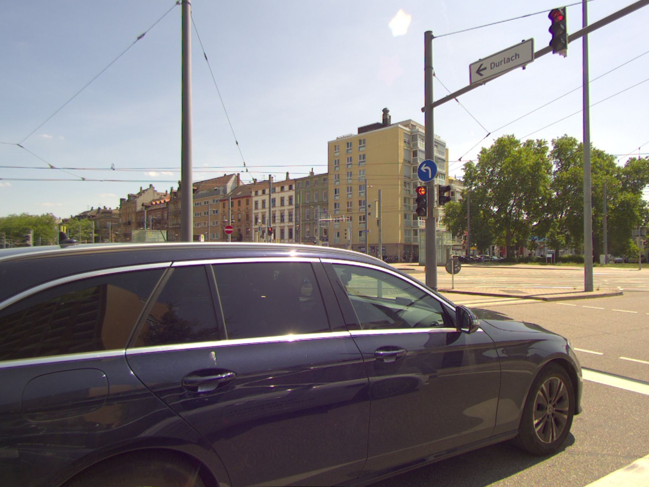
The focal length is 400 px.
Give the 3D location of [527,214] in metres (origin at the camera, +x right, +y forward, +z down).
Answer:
(33.45, 67.70, -4.60)

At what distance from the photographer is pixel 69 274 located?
1.59 m

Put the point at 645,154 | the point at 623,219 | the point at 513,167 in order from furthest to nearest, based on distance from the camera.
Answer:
the point at 645,154, the point at 623,219, the point at 513,167

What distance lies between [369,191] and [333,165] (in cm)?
1078

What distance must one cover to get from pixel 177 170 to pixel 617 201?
7405 cm

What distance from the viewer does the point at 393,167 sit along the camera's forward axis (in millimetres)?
69308

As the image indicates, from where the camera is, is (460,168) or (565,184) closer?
(565,184)

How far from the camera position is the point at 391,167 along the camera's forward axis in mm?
69514

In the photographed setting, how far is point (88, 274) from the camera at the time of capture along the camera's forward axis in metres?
1.62

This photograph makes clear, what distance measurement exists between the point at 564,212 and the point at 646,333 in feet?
221

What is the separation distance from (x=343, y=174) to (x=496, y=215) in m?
28.3

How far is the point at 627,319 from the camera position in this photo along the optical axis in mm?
8882

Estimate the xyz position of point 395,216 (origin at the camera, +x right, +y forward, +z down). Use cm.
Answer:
(1200, 6897, -446)

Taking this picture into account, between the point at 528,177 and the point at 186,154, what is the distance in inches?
2360

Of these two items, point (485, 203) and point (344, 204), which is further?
point (344, 204)

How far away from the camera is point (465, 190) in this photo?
63479 mm

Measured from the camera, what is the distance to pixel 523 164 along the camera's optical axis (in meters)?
58.9

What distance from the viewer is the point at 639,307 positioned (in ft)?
35.8

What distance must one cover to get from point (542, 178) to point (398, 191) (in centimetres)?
2143

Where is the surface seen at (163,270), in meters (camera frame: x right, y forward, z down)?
(-0.76, 1.86, 0.13)

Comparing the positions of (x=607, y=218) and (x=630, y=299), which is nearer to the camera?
(x=630, y=299)

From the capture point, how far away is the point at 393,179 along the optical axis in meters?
69.2

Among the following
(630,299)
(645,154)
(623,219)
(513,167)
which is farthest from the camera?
(645,154)
